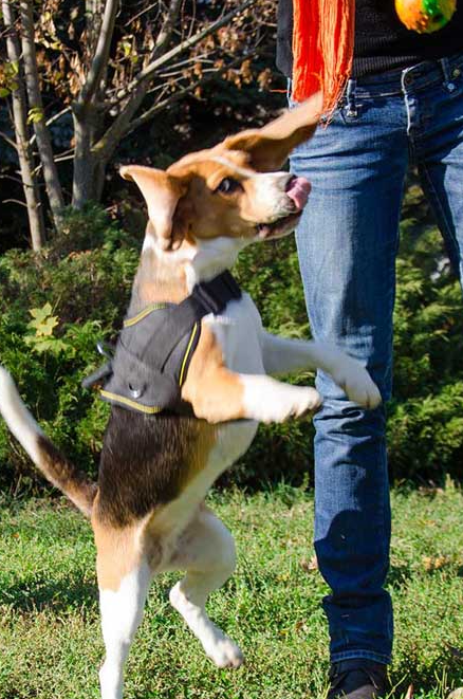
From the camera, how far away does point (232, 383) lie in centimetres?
255

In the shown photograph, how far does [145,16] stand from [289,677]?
7345mm

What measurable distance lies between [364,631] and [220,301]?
3.78ft

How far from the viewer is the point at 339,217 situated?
10.0 ft

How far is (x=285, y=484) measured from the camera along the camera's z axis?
20.7ft

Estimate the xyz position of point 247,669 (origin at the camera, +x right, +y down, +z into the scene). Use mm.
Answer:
(54, 1056, 3338)

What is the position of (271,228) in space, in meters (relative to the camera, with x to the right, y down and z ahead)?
(0.10, -0.31, 2.66)

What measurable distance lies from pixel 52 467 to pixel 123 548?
44cm

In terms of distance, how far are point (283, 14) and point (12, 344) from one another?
3.50m

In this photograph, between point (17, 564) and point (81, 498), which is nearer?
point (81, 498)

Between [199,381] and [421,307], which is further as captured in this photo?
[421,307]

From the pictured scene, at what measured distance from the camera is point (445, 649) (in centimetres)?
342

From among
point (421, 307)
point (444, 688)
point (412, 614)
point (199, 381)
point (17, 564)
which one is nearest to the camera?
point (199, 381)

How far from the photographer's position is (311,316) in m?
3.27

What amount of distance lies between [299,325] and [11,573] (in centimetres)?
275

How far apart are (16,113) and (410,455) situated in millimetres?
4010

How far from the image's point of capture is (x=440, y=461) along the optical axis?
6.75 metres

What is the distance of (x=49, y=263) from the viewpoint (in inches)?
267

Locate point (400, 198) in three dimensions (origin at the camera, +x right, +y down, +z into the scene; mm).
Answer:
(523, -469, 3162)

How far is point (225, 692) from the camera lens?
3.18 metres

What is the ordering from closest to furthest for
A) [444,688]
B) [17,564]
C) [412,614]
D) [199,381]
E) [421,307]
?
[199,381] < [444,688] < [412,614] < [17,564] < [421,307]

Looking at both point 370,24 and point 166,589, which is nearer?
point 370,24

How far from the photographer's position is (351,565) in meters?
3.16
